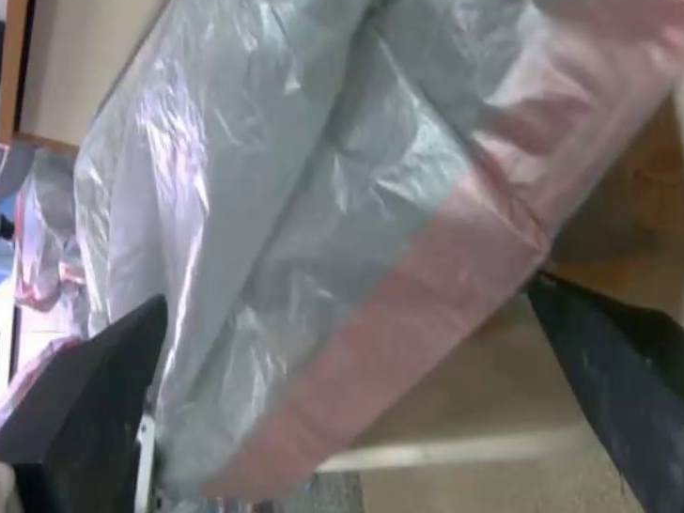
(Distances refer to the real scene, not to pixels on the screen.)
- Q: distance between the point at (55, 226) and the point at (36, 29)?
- 30 inches
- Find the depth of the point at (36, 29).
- 14 inches
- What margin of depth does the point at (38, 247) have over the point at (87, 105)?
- 24 inches
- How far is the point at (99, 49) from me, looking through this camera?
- 15 inches
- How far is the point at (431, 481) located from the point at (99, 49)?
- 19 inches
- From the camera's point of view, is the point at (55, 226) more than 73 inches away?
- No
